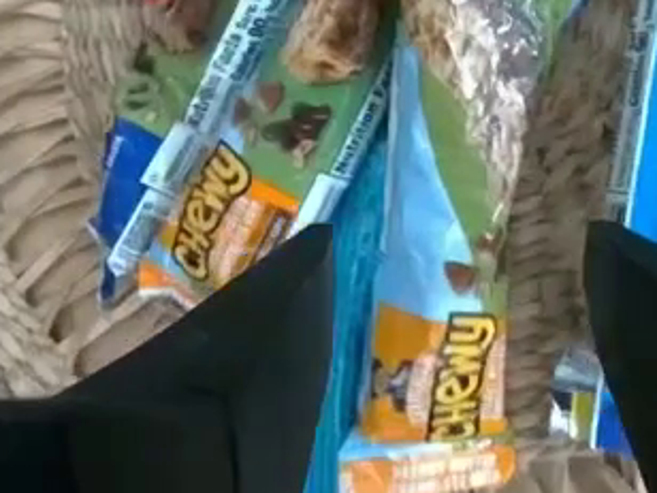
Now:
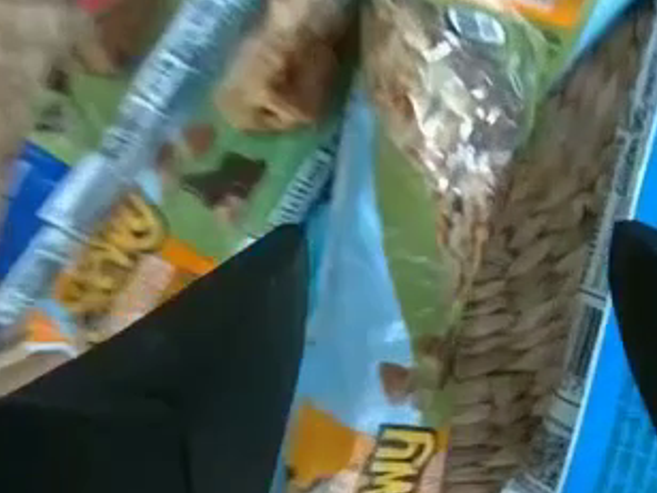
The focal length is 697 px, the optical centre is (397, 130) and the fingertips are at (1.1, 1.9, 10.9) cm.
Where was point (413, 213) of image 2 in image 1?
[458, 135]
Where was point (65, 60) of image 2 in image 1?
[145, 45]
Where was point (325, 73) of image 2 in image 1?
[372, 26]
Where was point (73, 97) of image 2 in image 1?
[156, 76]
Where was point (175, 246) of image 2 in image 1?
[260, 187]
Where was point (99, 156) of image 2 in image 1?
[182, 125]
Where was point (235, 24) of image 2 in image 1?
out of view
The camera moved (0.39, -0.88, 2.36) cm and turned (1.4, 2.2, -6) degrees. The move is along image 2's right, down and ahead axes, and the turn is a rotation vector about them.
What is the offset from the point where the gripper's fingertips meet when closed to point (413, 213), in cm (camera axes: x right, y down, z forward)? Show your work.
Match in image 1: (458, 135)
Lens distortion: small
Without the rotation = (458, 135) rotated by (-1.4, -2.2, 6) degrees = (429, 157)
Shift in y = 157 - 213 = -56 px
Pixels from centre = 157 - 130 = 27 px
Depth = (focal length * move down - pixels from centre * move ahead) / shift = (697 * (-0.88) - 27 * 2.36) / (-56) = (-613.36 - 63.72) / (-56) = -677.08 / (-56) = 12.1 cm
Right of the camera = (x - centre x) * depth / focal length = (413 - 397) * 12.1 / 697 = 0.3 cm
Down from the camera = (y - centre y) * depth / focal length = (213 - 130) * 12.1 / 697 = 1.4 cm
From the fingertips = (right, down, depth) - fingertips = (0.3, 1.4, 12.1) - (1.1, 1.9, 10.9) = (-0.8, -0.5, 1.2) cm
Would closing now pinch that exact spot? maybe
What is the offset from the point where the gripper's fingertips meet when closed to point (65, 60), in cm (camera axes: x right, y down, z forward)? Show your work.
Match in image 1: (145, 45)
Lens distortion: small
Without the rotation = (145, 45) rotated by (-1.4, -2.2, 6) degrees = (125, 34)
Shift in x = 125 - 65 = 60 px
Pixels from centre = 125 - 397 = -272 px
Depth = (focal length * move right - pixels from centre * move ahead) / shift = (697 * 0.39 - (-272) * 2.36) / 60 = (271.83 - (-641.92)) / 60 = 913.75 / 60 = 15.2 cm
Right of the camera = (x - centre x) * depth / focal length = (65 - 397) * 15.2 / 697 = -7.2 cm
Down from the camera = (y - centre y) * depth / focal length = (60 - 130) * 15.2 / 697 = -1.5 cm
From the fingertips = (right, down, depth) - fingertips = (-7.2, -1.5, 15.2) - (1.1, 1.9, 10.9) = (-8.3, -3.4, 4.3) cm
Would closing now pinch that exact spot? no
